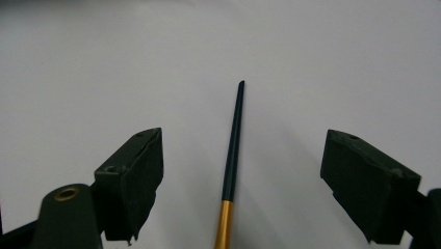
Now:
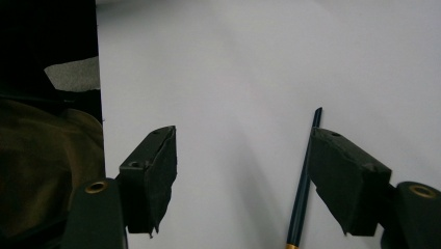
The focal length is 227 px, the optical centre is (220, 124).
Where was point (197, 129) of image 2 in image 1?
[120, 109]
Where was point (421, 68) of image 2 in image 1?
[317, 50]
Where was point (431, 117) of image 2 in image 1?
[327, 84]
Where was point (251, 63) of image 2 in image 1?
[176, 47]
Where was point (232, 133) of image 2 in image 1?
[160, 109]
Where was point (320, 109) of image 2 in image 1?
[243, 82]
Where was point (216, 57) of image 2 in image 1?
[139, 41]
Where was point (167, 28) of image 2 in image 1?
[82, 14]
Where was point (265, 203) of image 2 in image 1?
[198, 170]
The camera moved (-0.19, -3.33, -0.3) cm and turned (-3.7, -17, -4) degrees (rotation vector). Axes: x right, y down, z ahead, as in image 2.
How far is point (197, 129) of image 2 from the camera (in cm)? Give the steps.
Same point in image 1: (120, 109)
Lens distortion: small
Without the rotation = (120, 109) rotated by (3.7, 17, 4) degrees = (194, 92)
Parallax in y = 92 - 129 = -37 px
Pixels from centre = 92 - 124 = -32 px
Depth = (focal length * move down - pixels from centre * move ahead) / parallax = (227 * (-3.33) - (-32) * (-0.3)) / (-37) = (-755.91 - 9.6) / (-37) = -765.51 / (-37) = 20.7 cm
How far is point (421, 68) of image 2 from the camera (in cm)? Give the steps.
Same point in image 1: (317, 50)
Lens distortion: small
Without the rotation = (317, 50) rotated by (3.7, 17, 4) degrees = (423, 27)
Parallax in y = 27 - 68 = -41 px
Pixels from centre = 27 - 124 = -97 px
Depth = (focal length * move down - pixels from centre * move ahead) / parallax = (227 * (-3.33) - (-97) * (-0.3)) / (-41) = (-755.91 - 29.1) / (-41) = -785.01 / (-41) = 19.1 cm
